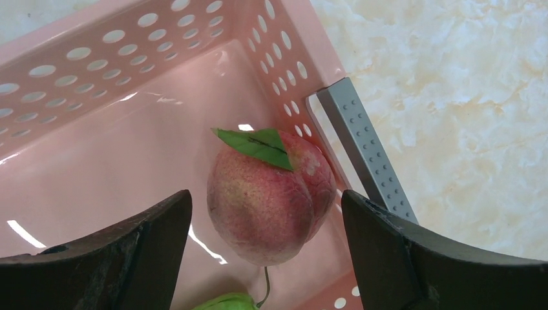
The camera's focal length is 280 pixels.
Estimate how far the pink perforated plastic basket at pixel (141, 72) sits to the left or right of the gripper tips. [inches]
2.8 in left.
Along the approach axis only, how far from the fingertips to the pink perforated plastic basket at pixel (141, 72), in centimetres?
The pink perforated plastic basket at pixel (141, 72): 5.8 cm.
